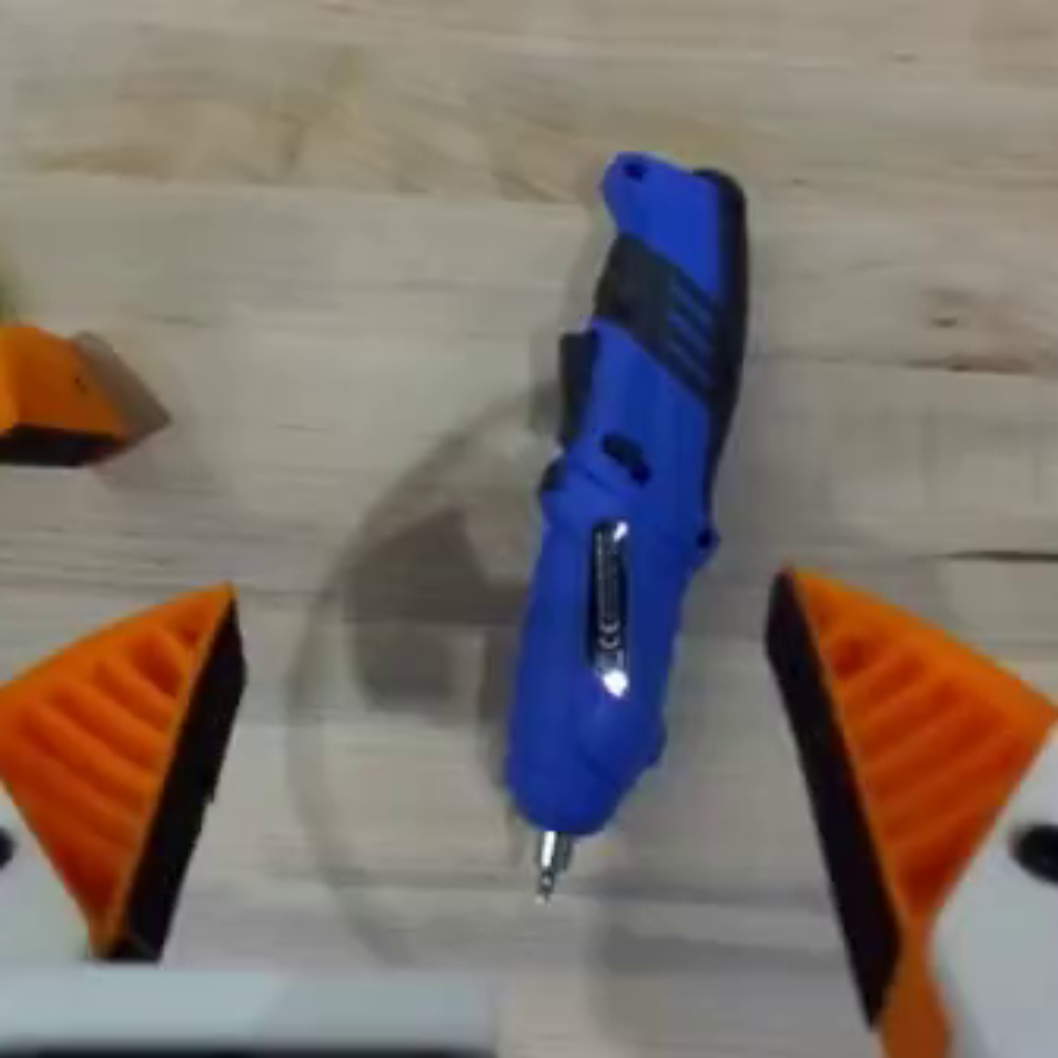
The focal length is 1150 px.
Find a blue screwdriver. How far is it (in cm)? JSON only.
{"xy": [650, 360], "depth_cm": 33.8}
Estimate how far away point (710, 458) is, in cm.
34.7
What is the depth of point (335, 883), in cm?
38.7
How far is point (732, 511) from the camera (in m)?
0.380
